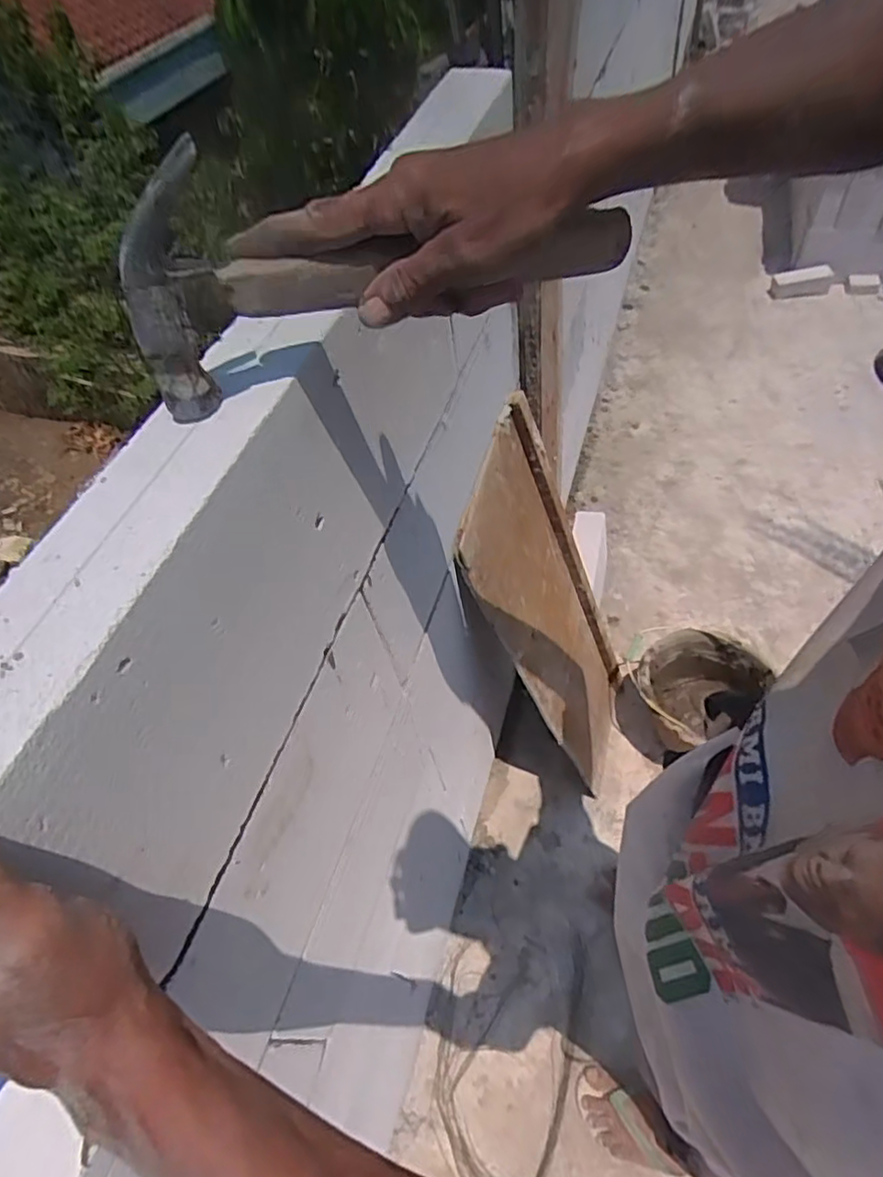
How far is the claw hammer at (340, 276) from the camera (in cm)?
33.6
